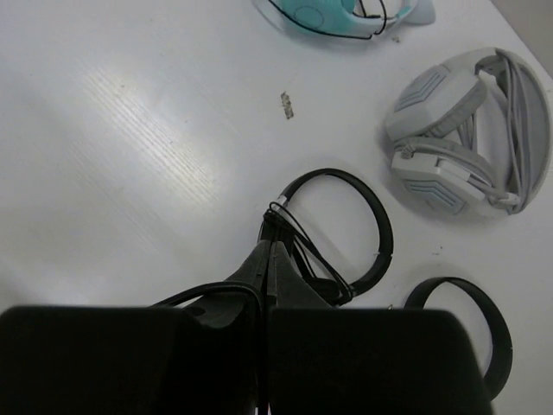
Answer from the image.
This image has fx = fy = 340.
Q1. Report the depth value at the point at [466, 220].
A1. About 431 mm.

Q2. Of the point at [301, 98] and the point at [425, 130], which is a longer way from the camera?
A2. The point at [301, 98].

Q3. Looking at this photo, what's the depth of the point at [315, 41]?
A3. About 403 mm.

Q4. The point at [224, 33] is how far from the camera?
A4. About 383 mm.

